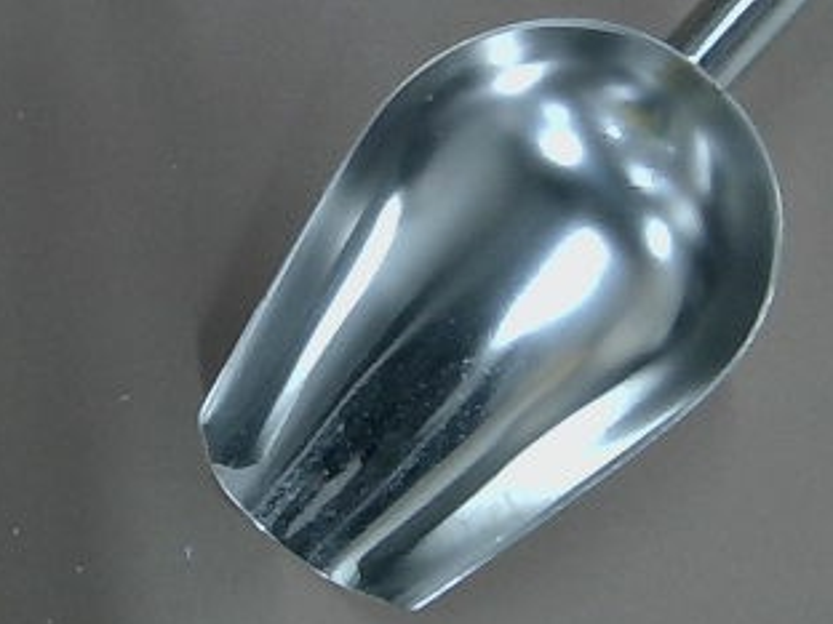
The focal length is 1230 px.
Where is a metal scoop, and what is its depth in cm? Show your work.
Pixel: (527, 270)
Endpoints: (500, 30), (778, 238)
Size in pixels = sqrt((778 - 500)^2 + (238 - 30)^2) = 347 px
True size ≈ 7.7 cm
Distance from the camera = focal length * true size / size in pixels = 1230 * 7.7 / 347 = 27.3 cm
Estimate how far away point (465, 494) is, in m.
0.30
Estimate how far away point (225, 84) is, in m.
0.32
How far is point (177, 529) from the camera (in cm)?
31.6
